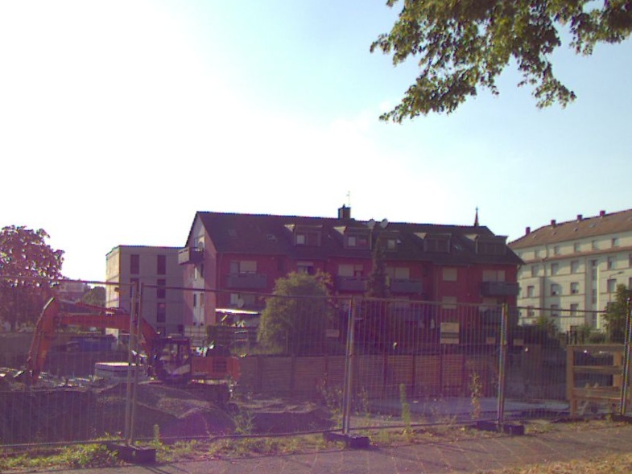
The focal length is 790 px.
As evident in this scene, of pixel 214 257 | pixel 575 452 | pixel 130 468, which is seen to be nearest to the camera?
pixel 130 468

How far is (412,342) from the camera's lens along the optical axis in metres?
66.5

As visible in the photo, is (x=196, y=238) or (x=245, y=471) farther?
(x=196, y=238)

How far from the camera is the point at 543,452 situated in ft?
34.3

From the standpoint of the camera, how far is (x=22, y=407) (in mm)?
20064

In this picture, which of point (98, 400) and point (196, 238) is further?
point (196, 238)

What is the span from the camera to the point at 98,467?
7607mm

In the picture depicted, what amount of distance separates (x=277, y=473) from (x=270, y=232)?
71.2 m

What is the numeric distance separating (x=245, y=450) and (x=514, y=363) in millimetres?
67157

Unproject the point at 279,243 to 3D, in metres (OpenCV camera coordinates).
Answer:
(-3.63, 0.54, 77.02)

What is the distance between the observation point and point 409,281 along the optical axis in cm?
8279

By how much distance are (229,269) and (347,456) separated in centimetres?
6498

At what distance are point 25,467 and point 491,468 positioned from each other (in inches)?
195

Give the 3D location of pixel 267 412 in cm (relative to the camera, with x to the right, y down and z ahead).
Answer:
(-224, 782, 3686)

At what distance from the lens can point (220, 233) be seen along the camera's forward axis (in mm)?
75657

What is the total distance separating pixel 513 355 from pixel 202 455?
67.6 meters

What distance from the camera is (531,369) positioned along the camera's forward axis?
75.0 meters

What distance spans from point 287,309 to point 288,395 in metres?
14.2

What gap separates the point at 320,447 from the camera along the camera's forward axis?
997cm

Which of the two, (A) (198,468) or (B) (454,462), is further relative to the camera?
(B) (454,462)

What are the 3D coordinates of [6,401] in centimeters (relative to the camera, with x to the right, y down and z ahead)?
(-813, 412, 1960)

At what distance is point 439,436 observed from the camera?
37.8 ft

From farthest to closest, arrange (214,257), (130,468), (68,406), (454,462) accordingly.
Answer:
(214,257) > (68,406) > (454,462) > (130,468)
